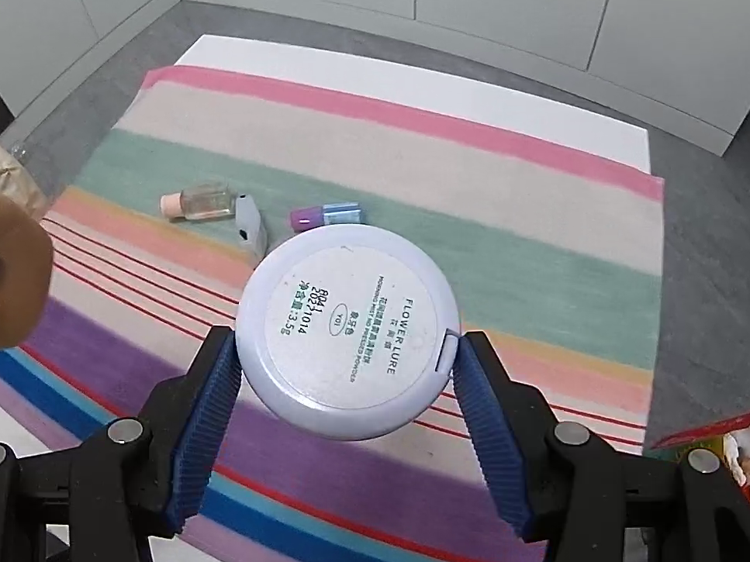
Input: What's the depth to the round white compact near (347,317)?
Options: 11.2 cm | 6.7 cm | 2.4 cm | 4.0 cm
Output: 11.2 cm
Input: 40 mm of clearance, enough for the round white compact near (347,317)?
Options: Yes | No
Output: No
